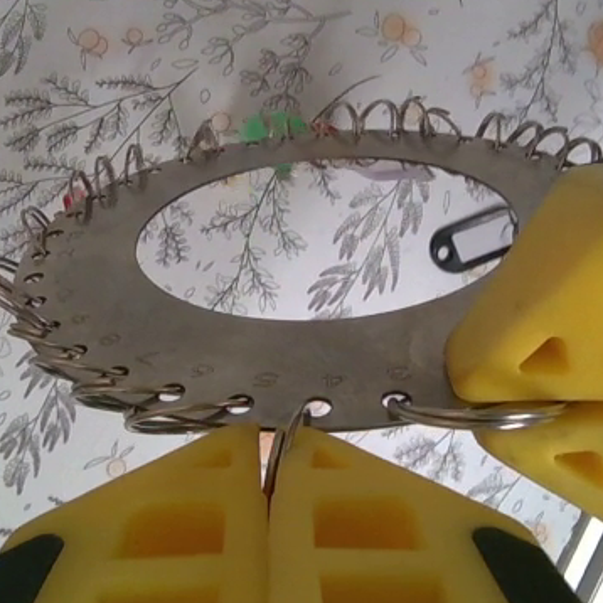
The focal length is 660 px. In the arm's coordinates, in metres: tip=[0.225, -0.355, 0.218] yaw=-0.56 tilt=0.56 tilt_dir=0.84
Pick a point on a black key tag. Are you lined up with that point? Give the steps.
Black key tag: pixel (475, 245)
Where the gripper would land: (215, 338)
Offset right in the image ~ 0.123 m
Offset up in the image ~ 0.041 m
Image right, in the arm's axes = (cos(yaw), sin(yaw)) = (cos(-0.56), sin(-0.56)) = (0.847, -0.531)
Image up, in the arm's axes = (-sin(yaw), cos(yaw)) = (0.531, 0.847)
Move = offset right * image right + offset up * image up = 0.123 * (0.847, -0.531) + 0.041 * (0.531, 0.847) = (0.126, -0.031) m
Target = tip + move = (0.225, -0.355) + (0.126, -0.031) = (0.351, -0.386) m
Length of the move = sqrt(0.126**2 + (-0.031)**2) = 0.130 m
Lined up (within 0.02 m)? 0.130 >= 0.02, so no
